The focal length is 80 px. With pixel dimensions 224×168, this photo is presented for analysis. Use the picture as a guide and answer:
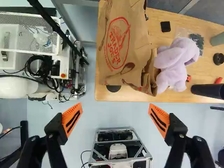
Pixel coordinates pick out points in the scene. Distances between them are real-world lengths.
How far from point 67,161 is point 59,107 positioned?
0.80 metres

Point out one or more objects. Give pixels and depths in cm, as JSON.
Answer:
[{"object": "bag", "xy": [120, 45], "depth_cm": 31.4}]

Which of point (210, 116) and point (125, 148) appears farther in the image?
point (210, 116)

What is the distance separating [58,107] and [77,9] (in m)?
1.12

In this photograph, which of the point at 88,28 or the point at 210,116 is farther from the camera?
the point at 210,116

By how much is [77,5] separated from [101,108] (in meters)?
1.09

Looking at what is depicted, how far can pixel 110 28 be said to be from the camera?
0.35 m

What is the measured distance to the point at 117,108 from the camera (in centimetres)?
124.0

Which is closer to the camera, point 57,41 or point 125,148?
point 57,41

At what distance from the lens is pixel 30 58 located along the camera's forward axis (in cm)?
57.7

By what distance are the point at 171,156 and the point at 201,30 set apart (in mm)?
889

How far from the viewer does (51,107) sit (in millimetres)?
1131

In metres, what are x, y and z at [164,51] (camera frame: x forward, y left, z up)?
(0.430, -0.252, 0.184)

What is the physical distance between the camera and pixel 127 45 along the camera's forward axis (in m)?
0.27

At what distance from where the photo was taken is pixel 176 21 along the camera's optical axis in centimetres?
55.0

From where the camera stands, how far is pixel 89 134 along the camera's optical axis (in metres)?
1.21

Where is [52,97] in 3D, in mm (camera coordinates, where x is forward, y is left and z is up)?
(700, 534, -82)

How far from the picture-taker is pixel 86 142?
120.8cm
